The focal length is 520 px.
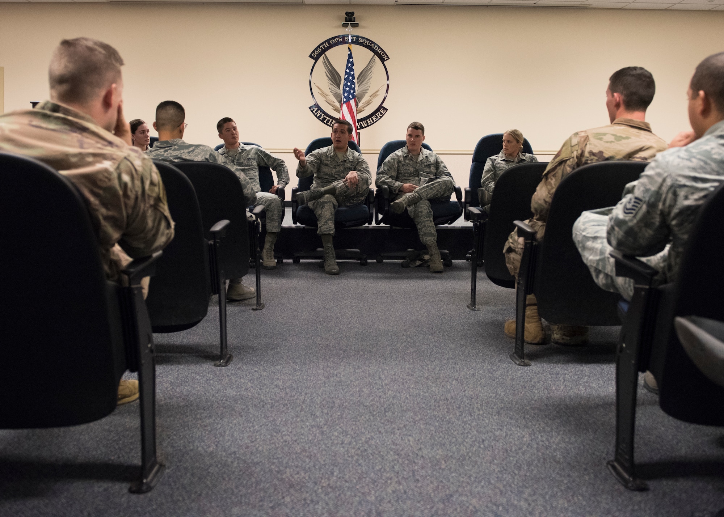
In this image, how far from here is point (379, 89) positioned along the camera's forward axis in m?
6.54

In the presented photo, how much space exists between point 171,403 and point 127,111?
5920 millimetres

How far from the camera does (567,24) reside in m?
6.54

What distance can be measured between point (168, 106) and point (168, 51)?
4537mm

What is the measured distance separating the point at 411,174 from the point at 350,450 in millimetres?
3114

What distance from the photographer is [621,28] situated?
6590 mm

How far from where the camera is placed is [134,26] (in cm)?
634

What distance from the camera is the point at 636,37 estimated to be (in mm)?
6621

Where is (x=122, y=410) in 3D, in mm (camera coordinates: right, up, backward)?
(-740, -468, -1599)

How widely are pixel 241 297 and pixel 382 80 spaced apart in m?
4.44

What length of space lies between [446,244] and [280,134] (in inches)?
136

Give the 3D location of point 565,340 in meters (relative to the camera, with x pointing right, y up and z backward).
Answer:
(0.86, -0.35, -2.18)

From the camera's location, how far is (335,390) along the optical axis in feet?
5.77

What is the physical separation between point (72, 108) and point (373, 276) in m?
2.57

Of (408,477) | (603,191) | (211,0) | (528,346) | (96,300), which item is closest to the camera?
(96,300)

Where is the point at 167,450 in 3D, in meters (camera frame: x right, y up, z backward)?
(-0.52, -0.51, -1.38)

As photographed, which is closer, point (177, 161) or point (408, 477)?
point (408, 477)

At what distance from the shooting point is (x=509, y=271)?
7.30 feet

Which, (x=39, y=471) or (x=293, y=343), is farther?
(x=293, y=343)

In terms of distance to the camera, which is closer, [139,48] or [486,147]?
[486,147]

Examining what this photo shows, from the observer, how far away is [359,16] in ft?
21.0

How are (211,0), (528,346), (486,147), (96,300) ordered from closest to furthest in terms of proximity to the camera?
(96,300), (528,346), (486,147), (211,0)

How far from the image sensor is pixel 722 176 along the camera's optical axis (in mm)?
1008
